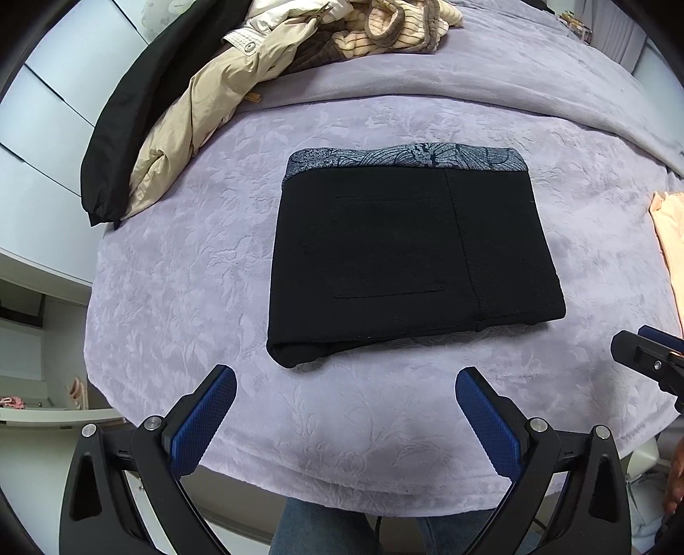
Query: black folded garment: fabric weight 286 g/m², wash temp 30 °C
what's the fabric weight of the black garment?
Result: The black garment's fabric weight is 286 g/m².
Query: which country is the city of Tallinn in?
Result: Estonia
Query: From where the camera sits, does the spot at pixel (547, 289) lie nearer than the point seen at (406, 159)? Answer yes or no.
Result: Yes.
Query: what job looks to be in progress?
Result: folding clothes on a bed
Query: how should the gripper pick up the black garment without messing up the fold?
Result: Grip all the folded layers together and lift slowly, keeping it level.
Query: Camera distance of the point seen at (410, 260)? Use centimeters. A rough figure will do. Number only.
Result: 21
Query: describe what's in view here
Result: A black folded garment with a patterned grey-blue band along its top edge lies on a pale lilac bedspread. More clothes, including black, beige and striped pieces, are piled at the top left, and some peach fabric is at the right edge. Gripper jaws with blue pads reach in from the bottom and right, and someone's jeans show at the bottom.
